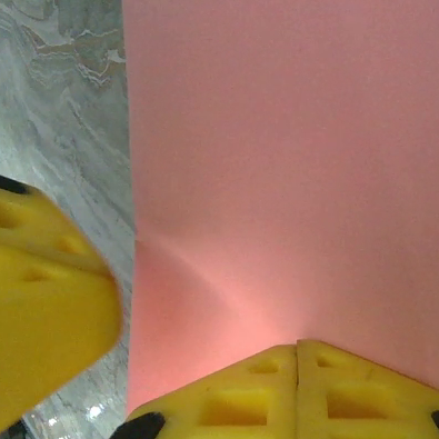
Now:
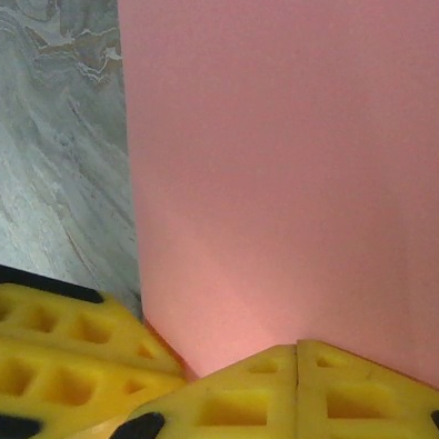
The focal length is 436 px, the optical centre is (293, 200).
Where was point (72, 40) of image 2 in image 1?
[72, 41]
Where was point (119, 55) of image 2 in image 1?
[122, 57]
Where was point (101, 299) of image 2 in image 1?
moved
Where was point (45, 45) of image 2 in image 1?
[42, 44]
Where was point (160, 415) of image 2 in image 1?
on the gripper
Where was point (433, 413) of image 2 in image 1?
on the gripper
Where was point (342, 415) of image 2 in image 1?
on the gripper
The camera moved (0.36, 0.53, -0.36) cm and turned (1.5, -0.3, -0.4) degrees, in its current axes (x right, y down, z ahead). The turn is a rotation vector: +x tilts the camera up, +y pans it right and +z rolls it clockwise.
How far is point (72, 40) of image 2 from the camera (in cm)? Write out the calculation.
In image 1: (72, 41)
Lens distortion: small
Corrected for the turn = (72, 41) rotated by (-1.5, 0.3, 0.4) degrees = (78, 53)
Parallax in y = 53 - 40 = 13 px
Pixels from centre = 53 - 200 = -147 px
Depth = (focal length · move down - pixels from centre · move ahead) / parallax = (436 · 0.53 - (-147) · (-0.36)) / 13 = (231.08 - 52.92) / 13 = 178.16 / 13 = 13.7 cm
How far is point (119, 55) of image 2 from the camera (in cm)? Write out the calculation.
In image 1: (122, 57)
Lens distortion: small
Corrected for the turn = (122, 57) rotated by (-1.5, 0.3, 0.4) degrees = (127, 69)
Parallax in y = 69 - 55 = 14 px
Pixels from centre = 69 - 200 = -131 px
Depth = (focal length · move down - pixels from centre · move ahead) / parallax = (436 · 0.53 - (-131) · (-0.36)) / 14 = (231.08 - 47.16) / 14 = 183.92 / 14 = 13.1 cm
